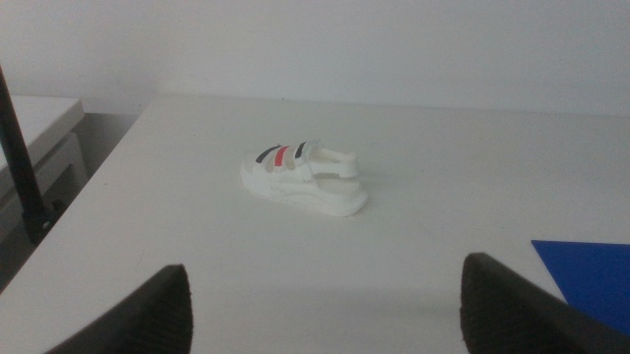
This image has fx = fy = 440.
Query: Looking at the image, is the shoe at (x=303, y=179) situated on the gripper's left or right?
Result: left
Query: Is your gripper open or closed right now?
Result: It's open.
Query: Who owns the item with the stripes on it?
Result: I can't tell from the photo who owns it.
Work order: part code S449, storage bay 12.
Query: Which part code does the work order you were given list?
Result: S449
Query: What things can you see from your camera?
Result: I can see a white shoe with dark and red stripes on a pale surface, a flat blue thing at the right edge, a dark pole at the left, and my two dark gripper fingers.
